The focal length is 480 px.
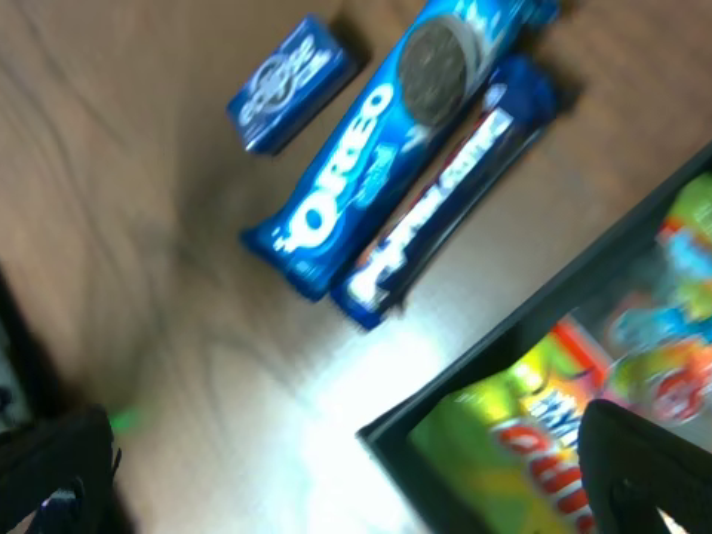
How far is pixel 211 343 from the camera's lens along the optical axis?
32.3 cm

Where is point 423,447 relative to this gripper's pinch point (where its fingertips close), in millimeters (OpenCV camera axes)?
(32, 41, 108)

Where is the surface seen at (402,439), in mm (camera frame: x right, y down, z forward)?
(19, 70, 197)

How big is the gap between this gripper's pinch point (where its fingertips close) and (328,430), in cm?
19.6

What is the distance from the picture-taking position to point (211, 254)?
0.324 metres

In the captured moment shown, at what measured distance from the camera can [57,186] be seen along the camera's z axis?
41.0 centimetres

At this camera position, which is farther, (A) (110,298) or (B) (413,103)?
(A) (110,298)

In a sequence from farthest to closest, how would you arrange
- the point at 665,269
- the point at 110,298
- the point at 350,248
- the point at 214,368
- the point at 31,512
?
1. the point at 110,298
2. the point at 214,368
3. the point at 350,248
4. the point at 665,269
5. the point at 31,512

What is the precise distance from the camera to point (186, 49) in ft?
1.104

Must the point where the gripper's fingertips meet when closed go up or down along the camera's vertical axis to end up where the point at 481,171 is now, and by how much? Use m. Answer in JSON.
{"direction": "up", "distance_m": 0.077}

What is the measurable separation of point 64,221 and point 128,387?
15.7 cm

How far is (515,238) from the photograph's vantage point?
0.764 feet

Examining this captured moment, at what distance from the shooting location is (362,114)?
225mm

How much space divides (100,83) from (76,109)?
0.036 metres

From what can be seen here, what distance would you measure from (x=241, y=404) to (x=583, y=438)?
0.256 m

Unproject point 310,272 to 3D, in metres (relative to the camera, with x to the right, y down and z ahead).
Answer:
(-0.023, 0.003, 0.249)

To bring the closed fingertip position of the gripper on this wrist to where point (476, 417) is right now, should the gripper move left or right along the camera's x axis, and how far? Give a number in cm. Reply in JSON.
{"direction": "right", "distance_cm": 5.5}

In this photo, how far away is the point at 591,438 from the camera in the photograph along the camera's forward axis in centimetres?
8.9

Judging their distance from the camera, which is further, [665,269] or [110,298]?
[110,298]

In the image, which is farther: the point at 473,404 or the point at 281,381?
the point at 281,381

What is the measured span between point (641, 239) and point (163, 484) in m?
0.340

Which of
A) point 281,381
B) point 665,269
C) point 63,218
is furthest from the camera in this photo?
point 63,218

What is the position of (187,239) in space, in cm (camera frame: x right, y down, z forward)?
(-11.9, -1.9, 33.5)

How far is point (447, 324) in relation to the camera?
0.813 feet

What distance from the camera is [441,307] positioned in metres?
0.250

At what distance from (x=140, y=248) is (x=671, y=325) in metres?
0.333

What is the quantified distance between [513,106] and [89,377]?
14.75 inches
